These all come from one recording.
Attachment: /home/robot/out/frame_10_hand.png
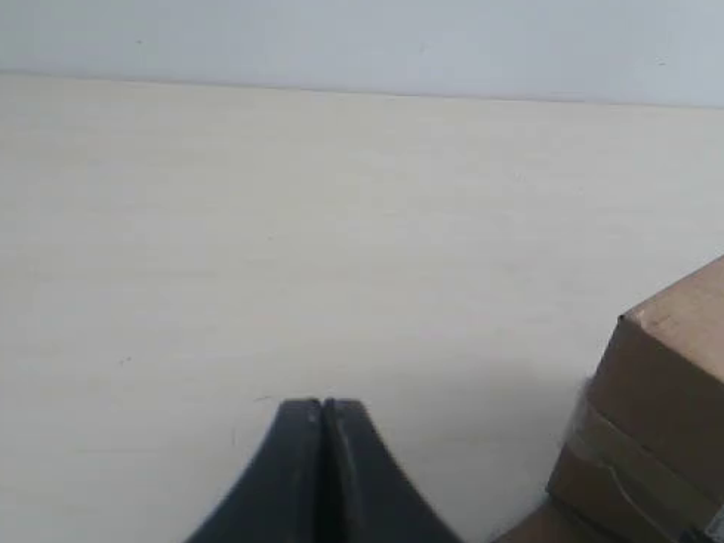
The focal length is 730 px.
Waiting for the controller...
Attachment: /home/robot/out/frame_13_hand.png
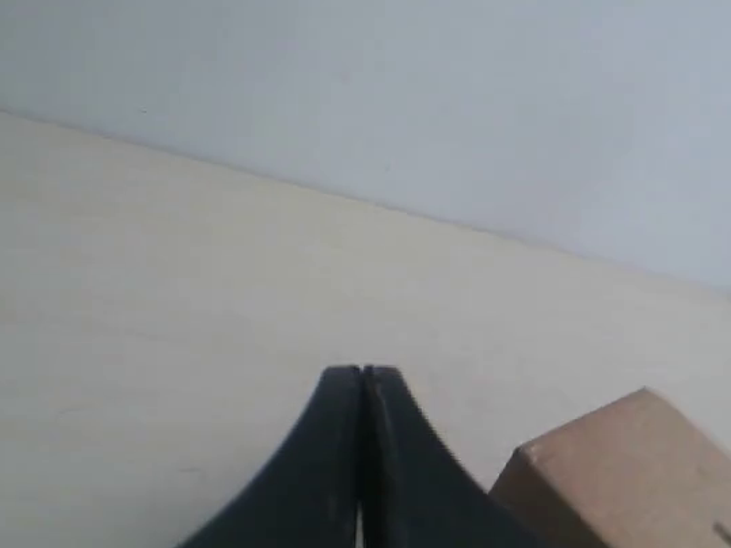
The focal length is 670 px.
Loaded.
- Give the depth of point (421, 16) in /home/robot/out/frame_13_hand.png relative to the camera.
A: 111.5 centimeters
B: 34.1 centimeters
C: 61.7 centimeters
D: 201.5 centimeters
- C
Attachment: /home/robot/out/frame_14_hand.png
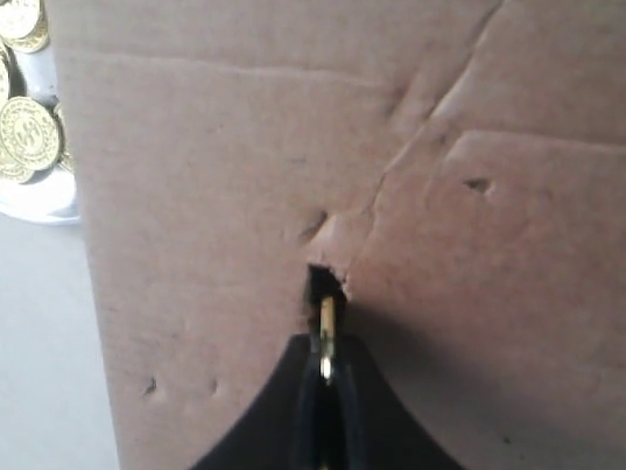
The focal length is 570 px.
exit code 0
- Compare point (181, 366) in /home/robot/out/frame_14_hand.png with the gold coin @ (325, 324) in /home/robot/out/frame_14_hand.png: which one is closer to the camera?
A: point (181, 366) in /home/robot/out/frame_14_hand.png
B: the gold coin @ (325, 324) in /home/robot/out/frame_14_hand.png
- B
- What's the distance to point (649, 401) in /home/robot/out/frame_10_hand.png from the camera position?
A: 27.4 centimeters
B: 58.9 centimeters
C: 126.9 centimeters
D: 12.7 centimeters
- A
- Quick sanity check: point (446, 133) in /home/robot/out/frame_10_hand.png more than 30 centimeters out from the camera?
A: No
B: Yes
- B
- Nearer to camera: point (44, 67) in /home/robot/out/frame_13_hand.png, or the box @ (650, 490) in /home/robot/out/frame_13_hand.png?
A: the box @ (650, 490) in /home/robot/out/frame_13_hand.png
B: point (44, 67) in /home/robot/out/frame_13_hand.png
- A
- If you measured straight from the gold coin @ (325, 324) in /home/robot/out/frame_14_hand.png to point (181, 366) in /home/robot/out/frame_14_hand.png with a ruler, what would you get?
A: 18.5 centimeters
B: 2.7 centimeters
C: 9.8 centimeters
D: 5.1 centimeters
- D
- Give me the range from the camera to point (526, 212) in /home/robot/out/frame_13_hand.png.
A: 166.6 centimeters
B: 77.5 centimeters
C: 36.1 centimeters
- B
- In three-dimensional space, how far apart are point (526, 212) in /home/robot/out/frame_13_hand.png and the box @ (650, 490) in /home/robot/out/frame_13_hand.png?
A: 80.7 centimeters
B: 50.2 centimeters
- B
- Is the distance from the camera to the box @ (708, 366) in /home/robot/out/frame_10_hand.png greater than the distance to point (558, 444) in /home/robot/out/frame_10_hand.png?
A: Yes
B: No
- B
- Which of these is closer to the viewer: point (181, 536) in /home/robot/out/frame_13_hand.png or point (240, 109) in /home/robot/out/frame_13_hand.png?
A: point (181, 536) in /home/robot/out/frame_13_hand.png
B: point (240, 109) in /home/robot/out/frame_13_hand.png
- A
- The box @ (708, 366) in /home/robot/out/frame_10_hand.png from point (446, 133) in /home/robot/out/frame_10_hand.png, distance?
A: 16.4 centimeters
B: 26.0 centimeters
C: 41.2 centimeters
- C
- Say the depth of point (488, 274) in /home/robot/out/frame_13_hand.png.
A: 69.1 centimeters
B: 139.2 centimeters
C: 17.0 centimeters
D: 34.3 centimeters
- A
